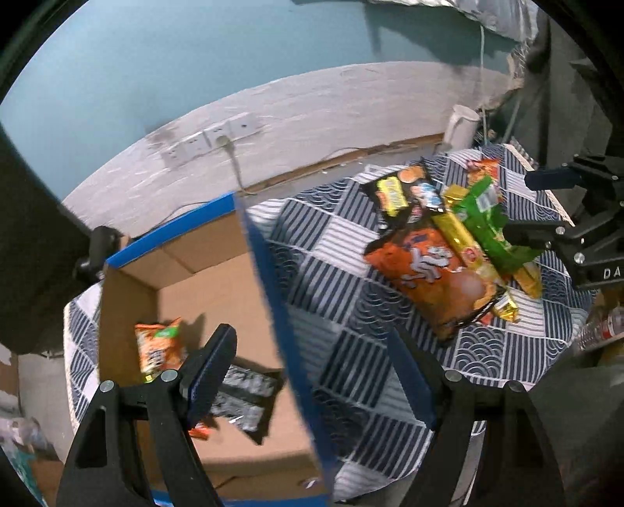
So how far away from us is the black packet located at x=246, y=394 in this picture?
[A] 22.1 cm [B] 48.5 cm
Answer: A
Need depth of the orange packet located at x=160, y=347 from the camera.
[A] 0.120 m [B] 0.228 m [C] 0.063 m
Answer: B
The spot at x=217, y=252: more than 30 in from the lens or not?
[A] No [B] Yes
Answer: A
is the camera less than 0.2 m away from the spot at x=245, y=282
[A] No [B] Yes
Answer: A
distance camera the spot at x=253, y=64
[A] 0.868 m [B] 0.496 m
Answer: B
